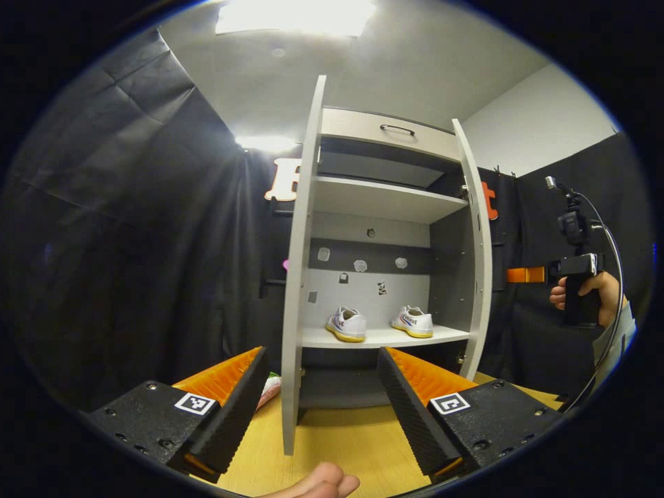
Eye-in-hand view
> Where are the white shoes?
On a cabinet shelf
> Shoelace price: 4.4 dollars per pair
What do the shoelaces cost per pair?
4.4 dollars per pair
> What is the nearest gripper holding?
The nearest gripper is open and isn't holding anything.
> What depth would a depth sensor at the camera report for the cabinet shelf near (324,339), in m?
0.466
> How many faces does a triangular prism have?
A triangular prism has five faces.
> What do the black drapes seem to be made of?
They seem to be made of fabric.
